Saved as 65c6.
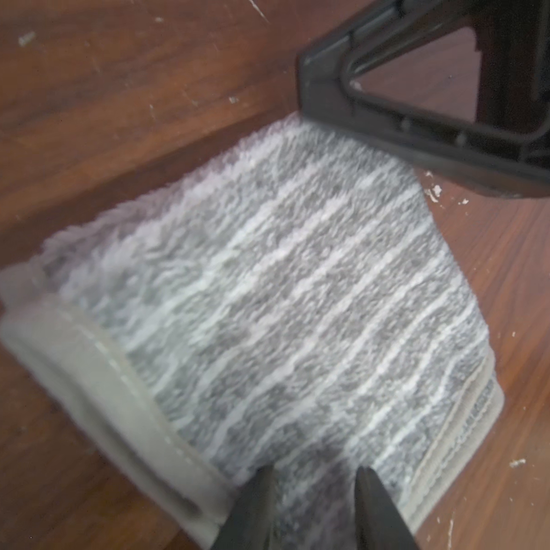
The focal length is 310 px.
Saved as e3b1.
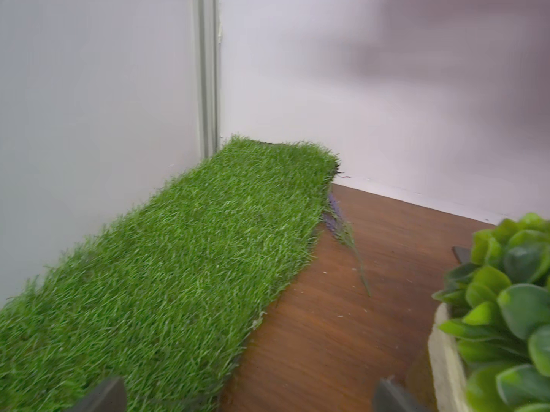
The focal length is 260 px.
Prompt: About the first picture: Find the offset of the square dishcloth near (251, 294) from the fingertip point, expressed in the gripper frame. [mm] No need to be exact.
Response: Left: 17 millimeters, up: 46 millimeters and forward: 17 millimeters

